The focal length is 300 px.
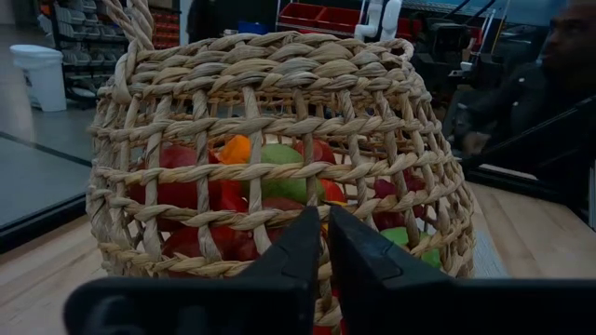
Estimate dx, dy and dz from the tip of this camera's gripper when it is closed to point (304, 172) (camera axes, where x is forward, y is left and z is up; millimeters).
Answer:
(55, 8, 17)

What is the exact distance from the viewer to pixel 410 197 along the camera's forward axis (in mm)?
169

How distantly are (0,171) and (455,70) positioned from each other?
2827 mm

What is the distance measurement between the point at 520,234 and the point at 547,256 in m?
0.055

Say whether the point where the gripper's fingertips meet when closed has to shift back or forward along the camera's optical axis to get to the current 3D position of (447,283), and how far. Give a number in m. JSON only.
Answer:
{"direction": "back", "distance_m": 0.071}

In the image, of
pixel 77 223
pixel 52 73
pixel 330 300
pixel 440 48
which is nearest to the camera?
pixel 330 300

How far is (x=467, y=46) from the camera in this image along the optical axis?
0.522m

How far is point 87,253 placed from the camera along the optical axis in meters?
0.343

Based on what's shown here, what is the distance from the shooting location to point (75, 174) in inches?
86.56

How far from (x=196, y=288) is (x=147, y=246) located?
147 millimetres

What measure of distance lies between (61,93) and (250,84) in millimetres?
4090

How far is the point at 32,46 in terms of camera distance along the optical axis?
3.113 metres

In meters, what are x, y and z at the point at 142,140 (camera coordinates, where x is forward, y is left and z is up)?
(0.176, 0.093, 0.017)

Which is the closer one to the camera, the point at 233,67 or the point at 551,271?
the point at 233,67

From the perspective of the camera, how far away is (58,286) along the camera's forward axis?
295 millimetres

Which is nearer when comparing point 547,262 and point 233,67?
point 233,67

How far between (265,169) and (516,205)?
0.654m

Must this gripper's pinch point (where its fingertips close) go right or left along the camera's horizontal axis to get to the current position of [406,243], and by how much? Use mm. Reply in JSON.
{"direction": "right", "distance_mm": 52}

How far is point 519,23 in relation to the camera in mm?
4512

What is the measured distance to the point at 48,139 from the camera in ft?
8.760

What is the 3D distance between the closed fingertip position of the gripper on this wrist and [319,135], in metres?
0.070

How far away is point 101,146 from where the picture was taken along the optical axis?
19.4cm

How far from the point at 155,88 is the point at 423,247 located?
180 millimetres

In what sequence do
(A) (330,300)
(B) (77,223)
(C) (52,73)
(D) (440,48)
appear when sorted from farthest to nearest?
(C) (52,73) → (D) (440,48) → (B) (77,223) → (A) (330,300)

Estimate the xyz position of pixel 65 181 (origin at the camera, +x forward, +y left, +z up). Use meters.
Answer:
(2.085, 1.641, -0.088)

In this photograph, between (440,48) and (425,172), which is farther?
(440,48)

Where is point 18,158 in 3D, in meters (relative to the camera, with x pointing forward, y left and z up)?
(2.280, 2.156, 0.081)
